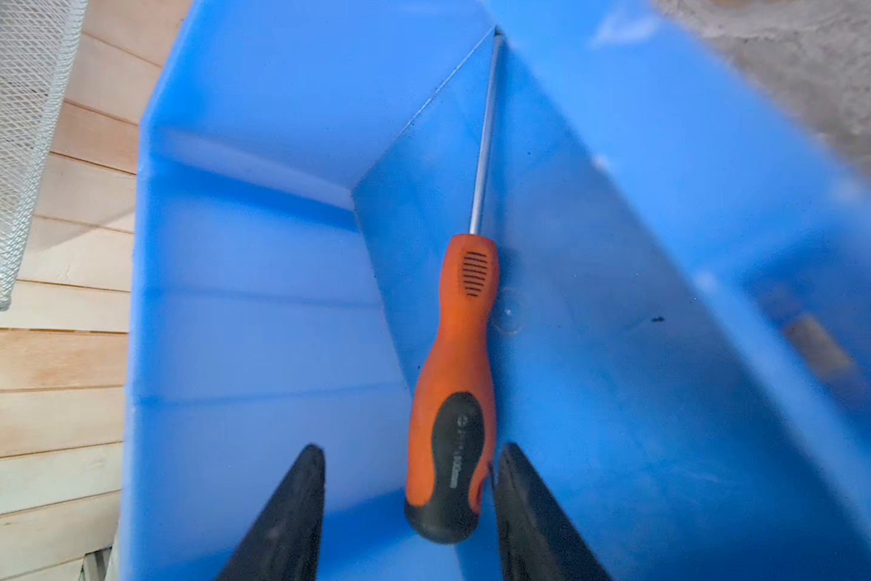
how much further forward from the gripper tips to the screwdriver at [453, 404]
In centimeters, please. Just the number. 3.9
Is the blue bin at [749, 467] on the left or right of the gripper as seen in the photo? right
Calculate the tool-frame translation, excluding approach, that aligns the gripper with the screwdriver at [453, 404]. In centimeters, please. 1.7 right, 2.5 down
